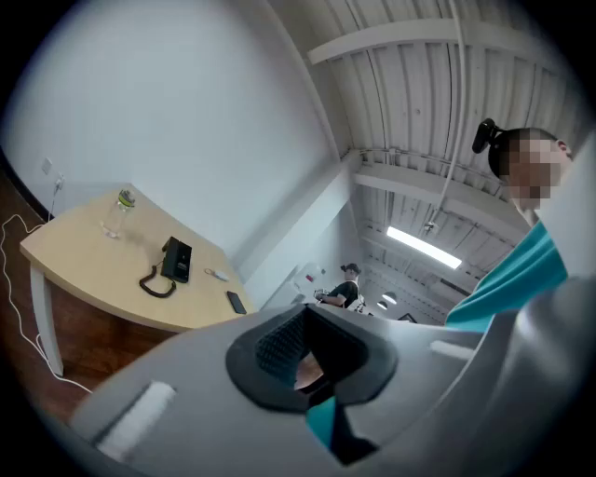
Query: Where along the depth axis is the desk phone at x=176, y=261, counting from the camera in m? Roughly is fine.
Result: 0.4 metres
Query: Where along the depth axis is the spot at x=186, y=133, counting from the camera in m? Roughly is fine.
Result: 0.7 metres
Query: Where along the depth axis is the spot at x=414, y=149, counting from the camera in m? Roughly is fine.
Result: 1.2 metres
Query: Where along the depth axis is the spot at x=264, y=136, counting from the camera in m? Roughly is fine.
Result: 1.1 metres
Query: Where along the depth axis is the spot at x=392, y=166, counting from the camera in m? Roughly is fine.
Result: 1.6 metres
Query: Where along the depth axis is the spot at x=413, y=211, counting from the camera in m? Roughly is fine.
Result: 1.9 metres
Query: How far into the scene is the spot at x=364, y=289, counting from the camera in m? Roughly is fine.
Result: 5.1 metres
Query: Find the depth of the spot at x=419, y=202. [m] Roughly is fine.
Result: 1.7 metres
